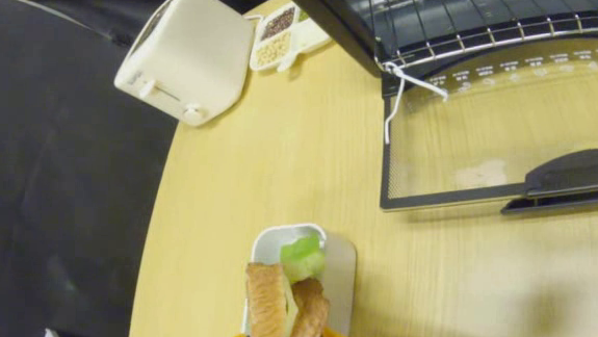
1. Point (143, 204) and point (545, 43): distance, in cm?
94.2
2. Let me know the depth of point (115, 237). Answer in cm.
79.7
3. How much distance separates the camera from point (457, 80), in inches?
10.6
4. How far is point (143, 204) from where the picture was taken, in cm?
86.4
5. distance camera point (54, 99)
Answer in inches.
27.5
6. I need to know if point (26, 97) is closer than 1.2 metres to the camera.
Yep.
